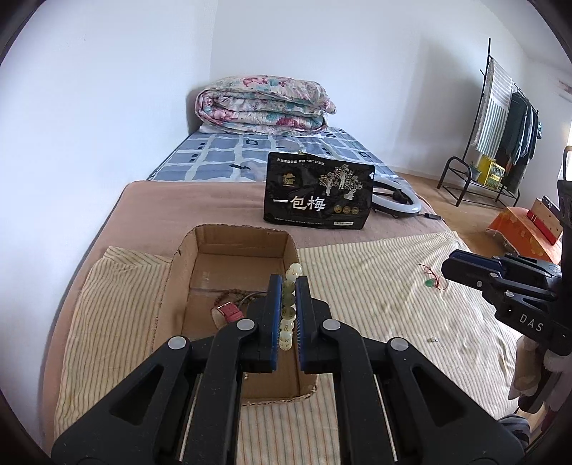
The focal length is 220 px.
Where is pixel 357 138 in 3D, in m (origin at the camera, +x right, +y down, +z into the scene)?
(0.584, -0.719, 1.661)

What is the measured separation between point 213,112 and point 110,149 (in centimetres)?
69.4

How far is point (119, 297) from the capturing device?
262 millimetres

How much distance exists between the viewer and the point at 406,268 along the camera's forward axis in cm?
40.4

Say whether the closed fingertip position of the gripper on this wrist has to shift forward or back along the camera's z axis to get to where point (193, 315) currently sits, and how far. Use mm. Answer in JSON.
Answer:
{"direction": "forward", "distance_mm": 144}

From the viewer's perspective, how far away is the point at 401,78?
1.327 meters

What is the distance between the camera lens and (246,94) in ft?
3.108

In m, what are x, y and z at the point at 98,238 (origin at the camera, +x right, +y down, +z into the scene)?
(-0.406, 0.027, 0.346)

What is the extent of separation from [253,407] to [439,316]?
1.146 ft

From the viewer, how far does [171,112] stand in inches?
29.32

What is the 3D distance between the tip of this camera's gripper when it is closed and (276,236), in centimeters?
23.2

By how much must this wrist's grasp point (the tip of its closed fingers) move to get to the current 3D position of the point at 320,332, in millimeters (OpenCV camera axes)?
(12, 4, -58)

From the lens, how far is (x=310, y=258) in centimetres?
40.5

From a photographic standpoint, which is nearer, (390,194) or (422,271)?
(422,271)

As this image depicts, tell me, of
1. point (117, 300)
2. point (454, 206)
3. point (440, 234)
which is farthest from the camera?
point (454, 206)

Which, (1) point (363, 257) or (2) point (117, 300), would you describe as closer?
(2) point (117, 300)

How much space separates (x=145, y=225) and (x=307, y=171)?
36.7 centimetres

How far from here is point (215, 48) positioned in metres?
1.093

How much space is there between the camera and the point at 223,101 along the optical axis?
37.17 inches

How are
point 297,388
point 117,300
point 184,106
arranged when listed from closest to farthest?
point 297,388 < point 117,300 < point 184,106

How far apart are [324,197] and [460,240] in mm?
465

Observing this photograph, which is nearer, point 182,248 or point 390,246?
point 182,248

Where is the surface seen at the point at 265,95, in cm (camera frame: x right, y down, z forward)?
(-10.7, -64.9, 95.8)

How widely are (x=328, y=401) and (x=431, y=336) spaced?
0.212 m

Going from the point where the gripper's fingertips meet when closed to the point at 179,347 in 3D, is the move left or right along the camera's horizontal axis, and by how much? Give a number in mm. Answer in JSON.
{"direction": "left", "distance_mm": 35}

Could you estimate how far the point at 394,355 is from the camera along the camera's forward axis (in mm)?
55

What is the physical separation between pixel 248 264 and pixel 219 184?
0.297 metres
